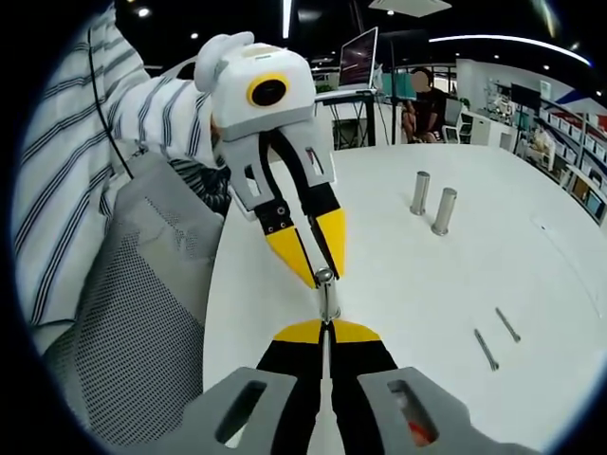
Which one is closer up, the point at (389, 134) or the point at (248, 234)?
the point at (248, 234)

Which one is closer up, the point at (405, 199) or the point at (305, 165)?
the point at (305, 165)

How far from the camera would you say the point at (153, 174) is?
0.221 meters

